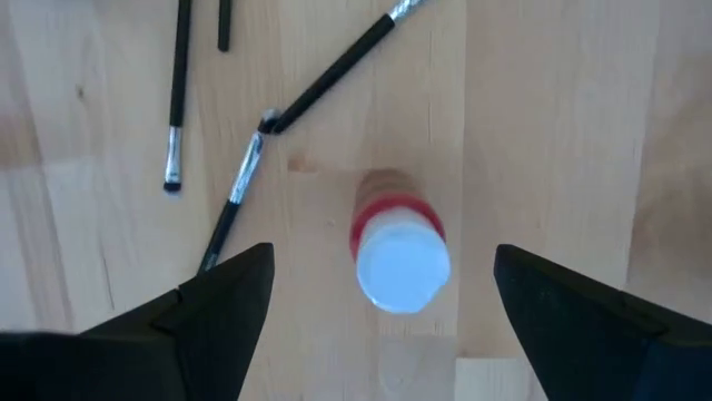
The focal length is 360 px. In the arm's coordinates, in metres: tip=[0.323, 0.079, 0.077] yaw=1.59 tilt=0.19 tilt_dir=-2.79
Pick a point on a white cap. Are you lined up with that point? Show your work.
White cap: pixel (404, 256)
Where the gripper would land: (389, 259)
Offset right in the image ≈ 0.004 m
Offset up in the image ≈ 0.004 m
Image right, in the arm's axes = (cos(yaw), sin(yaw)) = (cos(1.59), sin(1.59)) = (-0.019, 1.000)
Image up, in the arm's axes = (-sin(yaw), cos(yaw)) = (-1.000, -0.019)
Move = offset right × image right + offset up × image up = 0.004 × (-0.019, 1.000) + 0.004 × (-1.000, -0.019) = (-0.004, 0.004) m
Goal = tip + move = (0.323, 0.079) + (-0.004, 0.004) = (0.319, 0.083) m
Length of the move = √((-0.004)² + 0.004²) = 0.006 m
Lined up (within 0.02 m)? 0.006 < 0.02, so yes
